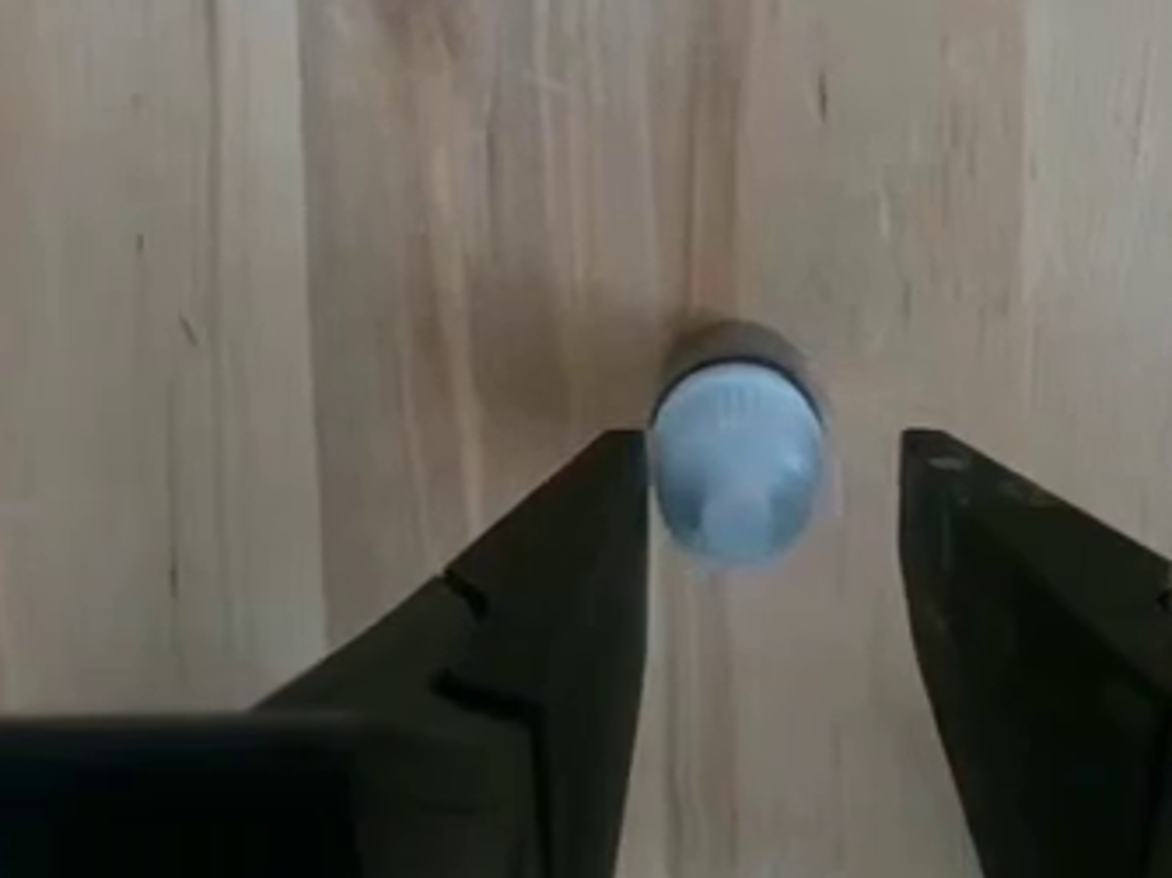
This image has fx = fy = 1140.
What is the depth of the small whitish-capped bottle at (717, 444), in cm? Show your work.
True size ≈ 1.6 cm
Edge pixels: (648, 444), (823, 444)
Size in the image = 823 − 648 = 175 px
Distance = focal length × true size / size in the image = 1140 × 1.6 / 175 = 10.4 cm
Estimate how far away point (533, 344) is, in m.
0.140
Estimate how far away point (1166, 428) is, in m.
0.138
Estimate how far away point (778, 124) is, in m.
0.137
